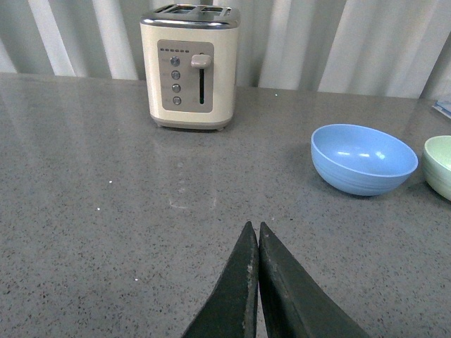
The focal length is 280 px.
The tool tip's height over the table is 155 mm.
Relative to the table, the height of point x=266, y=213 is 0 mm.
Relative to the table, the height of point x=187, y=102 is 61 mm.
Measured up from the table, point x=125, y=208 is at 0 mm.
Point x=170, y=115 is 37 mm above the table.
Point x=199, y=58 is 134 mm above the table.
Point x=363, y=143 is 37 mm above the table.
